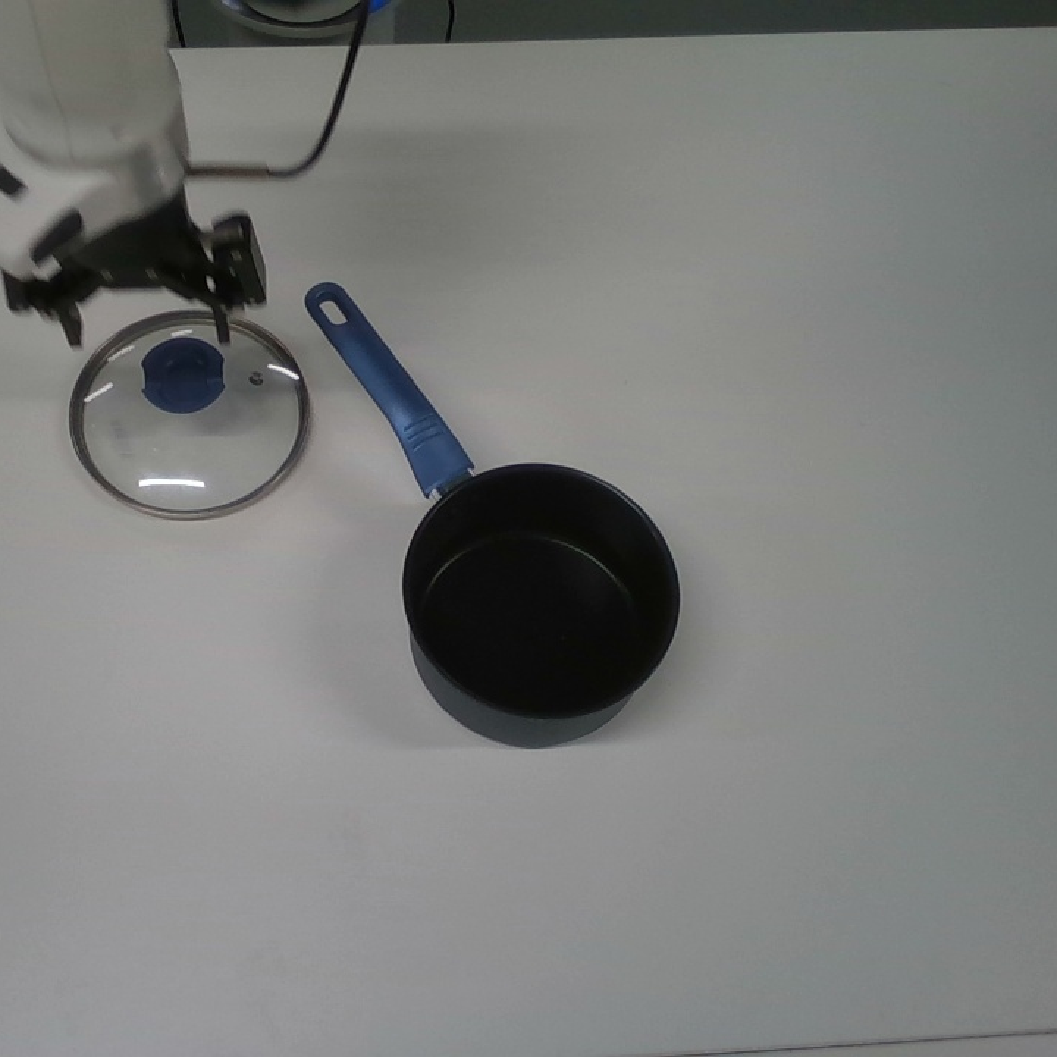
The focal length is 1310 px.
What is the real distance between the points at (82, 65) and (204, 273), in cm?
22.1
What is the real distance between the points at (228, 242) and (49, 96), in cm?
17.6
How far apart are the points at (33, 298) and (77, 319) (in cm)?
4.6
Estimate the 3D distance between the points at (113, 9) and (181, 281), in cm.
22.4
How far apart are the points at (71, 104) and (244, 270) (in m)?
0.19
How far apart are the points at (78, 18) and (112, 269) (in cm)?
18.3
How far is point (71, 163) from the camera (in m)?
0.63
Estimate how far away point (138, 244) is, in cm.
70.5
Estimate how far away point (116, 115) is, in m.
0.61
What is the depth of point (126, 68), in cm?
58.7
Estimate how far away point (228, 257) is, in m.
0.76
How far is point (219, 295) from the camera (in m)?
0.79
